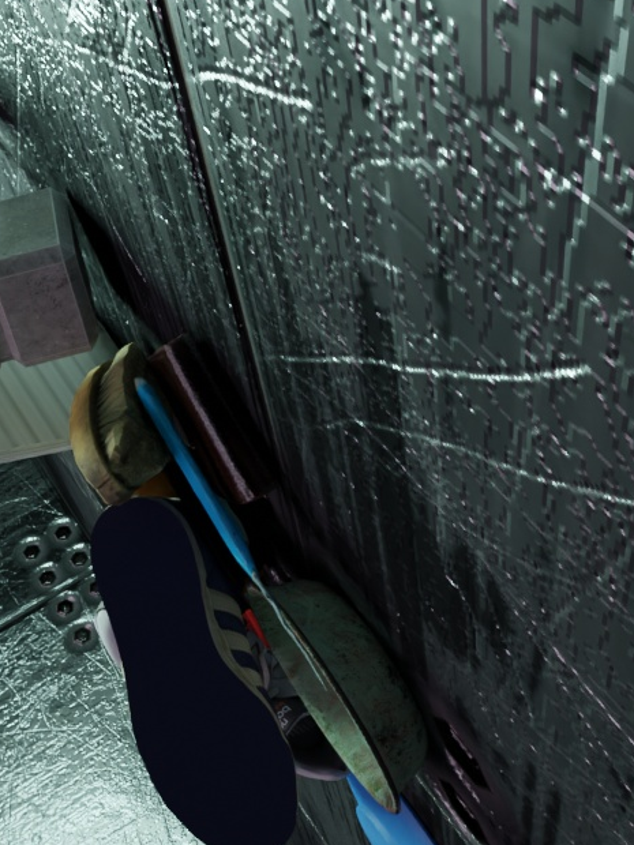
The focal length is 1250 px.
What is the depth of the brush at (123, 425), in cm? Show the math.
Edge pixels: (128, 343), (167, 498)
Physical size parallel to the image plane: about 9.9 cm
Size in the image = sqrt((167 - 128)^2 + (498 - 343)^2) = 160 px
Depth = focal length * physical size / size in the image = 1250 * 9.9 / 160 = 77.3 cm
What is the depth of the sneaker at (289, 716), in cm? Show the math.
Edge pixels: (94, 620), (349, 774)
Physical size parallel to the image plane: about 22.6 cm
Size in the image = sqrt((349 - 94)^2 + (774 - 620)^2) = 298 px
Depth = focal length * physical size / size in the image = 1250 * 22.6 / 298 = 94.8 cm
